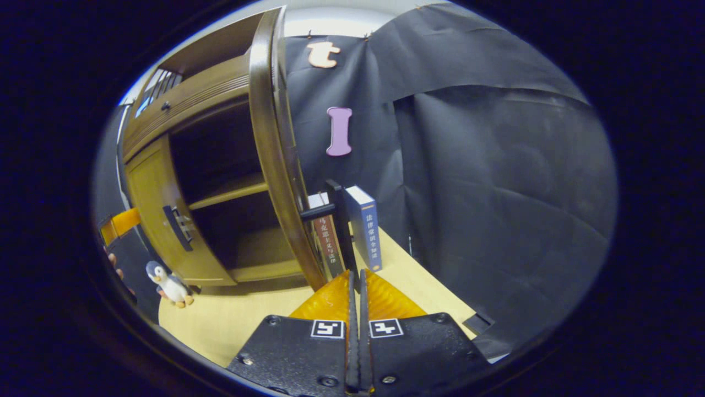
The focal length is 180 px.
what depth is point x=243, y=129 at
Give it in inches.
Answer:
19.3
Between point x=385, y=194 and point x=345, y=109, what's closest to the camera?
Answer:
point x=345, y=109
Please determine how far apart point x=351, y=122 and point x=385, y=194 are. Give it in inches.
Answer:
21.9
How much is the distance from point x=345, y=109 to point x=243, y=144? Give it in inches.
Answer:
24.8
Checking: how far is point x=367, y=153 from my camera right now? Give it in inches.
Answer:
40.3
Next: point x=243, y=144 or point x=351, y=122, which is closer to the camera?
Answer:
point x=243, y=144
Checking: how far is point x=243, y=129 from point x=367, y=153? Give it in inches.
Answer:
28.1
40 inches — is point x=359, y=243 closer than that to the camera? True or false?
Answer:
True.
